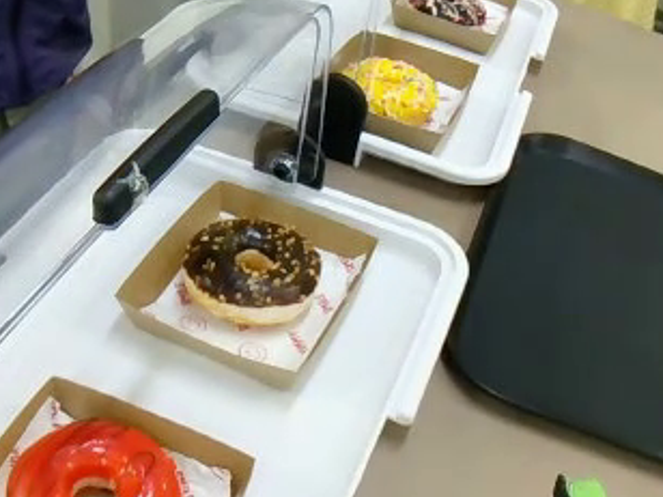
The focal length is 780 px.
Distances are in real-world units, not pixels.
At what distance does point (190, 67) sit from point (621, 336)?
373 mm

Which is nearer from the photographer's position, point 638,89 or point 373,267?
point 373,267

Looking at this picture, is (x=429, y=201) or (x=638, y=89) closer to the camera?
(x=429, y=201)

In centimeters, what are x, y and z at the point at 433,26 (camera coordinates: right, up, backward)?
(11.8, 25.2, -86.1)

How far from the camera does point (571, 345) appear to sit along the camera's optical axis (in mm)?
557

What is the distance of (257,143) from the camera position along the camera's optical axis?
25.43 inches

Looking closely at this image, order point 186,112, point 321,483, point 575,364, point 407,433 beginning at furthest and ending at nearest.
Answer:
point 575,364 → point 407,433 → point 321,483 → point 186,112

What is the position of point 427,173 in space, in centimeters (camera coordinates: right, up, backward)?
(8.5, 6.6, -68.3)

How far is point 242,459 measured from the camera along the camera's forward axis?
0.414 m

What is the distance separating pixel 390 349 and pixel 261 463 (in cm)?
12.7

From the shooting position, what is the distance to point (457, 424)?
0.490 meters

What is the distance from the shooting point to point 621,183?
2.378 feet

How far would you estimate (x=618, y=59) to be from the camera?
0.938 metres

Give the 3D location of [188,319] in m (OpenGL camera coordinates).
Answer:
(-0.094, -0.047, -0.506)

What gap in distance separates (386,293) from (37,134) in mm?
280

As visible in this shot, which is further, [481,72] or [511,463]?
[481,72]

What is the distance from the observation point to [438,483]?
17.90 inches

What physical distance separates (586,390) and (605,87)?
1.553 feet

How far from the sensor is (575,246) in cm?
64.1

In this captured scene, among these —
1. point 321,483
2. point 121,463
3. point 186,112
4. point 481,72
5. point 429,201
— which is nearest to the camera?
point 186,112

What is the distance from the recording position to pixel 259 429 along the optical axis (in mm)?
460

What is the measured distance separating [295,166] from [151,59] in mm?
164

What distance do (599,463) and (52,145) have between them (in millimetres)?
387
